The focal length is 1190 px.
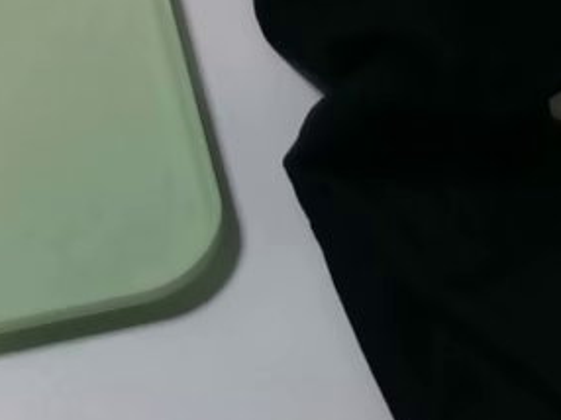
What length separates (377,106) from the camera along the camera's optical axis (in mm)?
352

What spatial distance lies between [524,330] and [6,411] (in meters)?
0.15

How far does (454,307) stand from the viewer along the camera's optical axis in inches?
13.37

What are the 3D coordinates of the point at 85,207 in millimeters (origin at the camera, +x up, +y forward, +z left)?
(1, 386, 63)

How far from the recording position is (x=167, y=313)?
14.44 inches

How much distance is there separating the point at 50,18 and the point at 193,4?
0.168 ft

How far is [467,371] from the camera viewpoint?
1.101 feet

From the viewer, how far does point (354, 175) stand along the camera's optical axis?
1.176 feet

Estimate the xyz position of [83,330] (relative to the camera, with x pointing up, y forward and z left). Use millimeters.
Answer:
(-37, 364, 61)

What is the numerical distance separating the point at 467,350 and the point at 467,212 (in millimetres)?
43

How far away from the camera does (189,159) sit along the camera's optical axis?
15.52 inches

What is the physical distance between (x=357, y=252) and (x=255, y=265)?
41 mm

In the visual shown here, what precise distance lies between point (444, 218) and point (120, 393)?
0.11 metres

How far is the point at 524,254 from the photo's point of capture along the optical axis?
35.2cm

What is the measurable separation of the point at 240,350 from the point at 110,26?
137 mm

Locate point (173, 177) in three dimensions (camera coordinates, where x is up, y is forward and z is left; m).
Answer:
(0.011, 0.391, 0.035)

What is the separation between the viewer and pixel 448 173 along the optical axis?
0.36 metres

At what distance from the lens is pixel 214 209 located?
0.38 m
